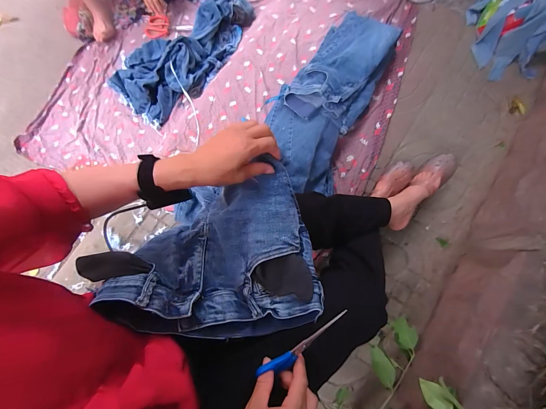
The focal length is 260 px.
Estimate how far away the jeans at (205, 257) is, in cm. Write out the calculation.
Opposite edges: (91, 307), (306, 227)
Real size ≈ 37.9 cm
Size in pixels = √((306 - 91)² + (307 - 227)²) = 229 px
Distance from the camera = focal length × real size / size in pixels = 260 × 37.9 / 229 = 43.0 cm
